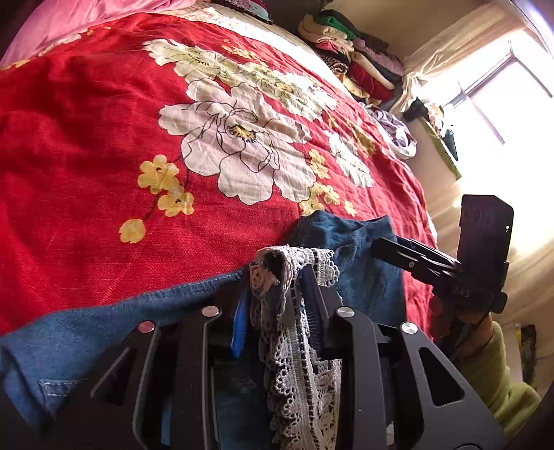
**depth of the spot at column 357, row 328
I need it in mm. Leave out the unit.**
65

**Depth reading at the spot at column 369, row 176? I need it in mm. Leave out the unit.**
336

**Looking at this photo, what's the depth of the spot at column 404, row 226? I need it in mm. Leave out the unit.**
320

**What is the depth value of the spot at column 427, row 166? I need it in mm. Leave out the unit.**
1403

**camera to the spot at column 196, row 340 distance pls
I need it in mm. Leave out the unit.**
60

**Give me the range from the camera to the spot at column 418, row 158. I need it in mm. Leave out the unit.**
1475

**Please tell me the depth of the spot at column 197, row 181 as seen from the camera. I need it in mm. Leave out the unit.**
139

**distance the spot at column 404, row 226 and the spot at column 427, row 166
I need it in mm. Leave out the unit.**
1563

